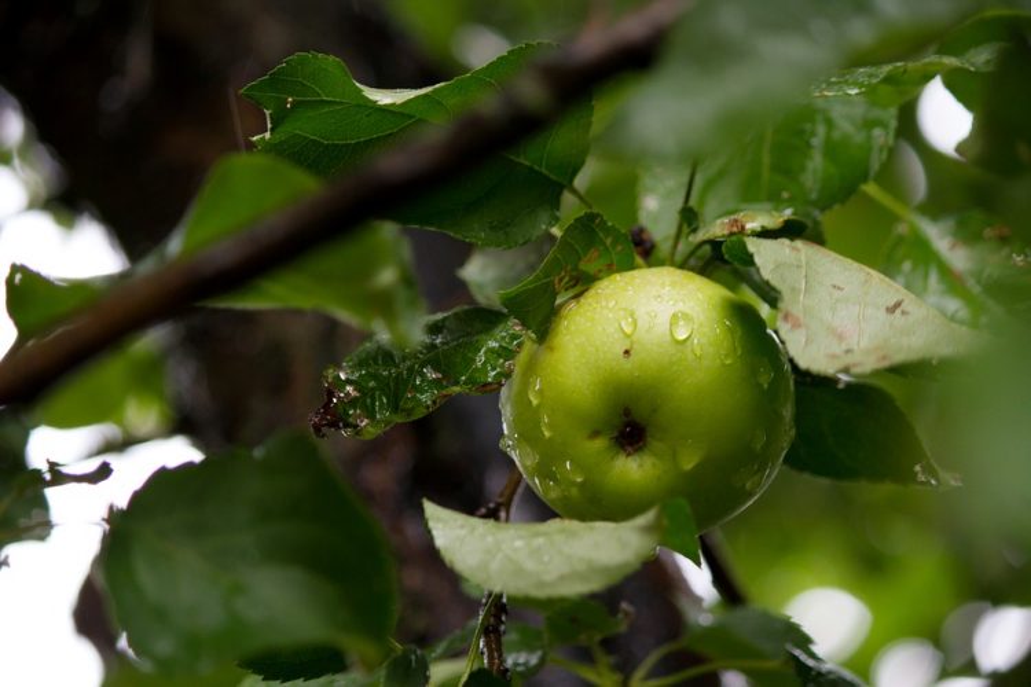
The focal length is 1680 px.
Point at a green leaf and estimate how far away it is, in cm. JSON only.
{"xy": [384, 118], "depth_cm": 38.5}
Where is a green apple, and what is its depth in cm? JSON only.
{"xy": [652, 401], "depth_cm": 35.5}
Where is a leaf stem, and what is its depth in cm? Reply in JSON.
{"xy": [681, 217], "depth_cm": 40.0}
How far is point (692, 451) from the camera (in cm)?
35.4
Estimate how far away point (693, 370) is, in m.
0.35
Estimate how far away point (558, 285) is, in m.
0.37
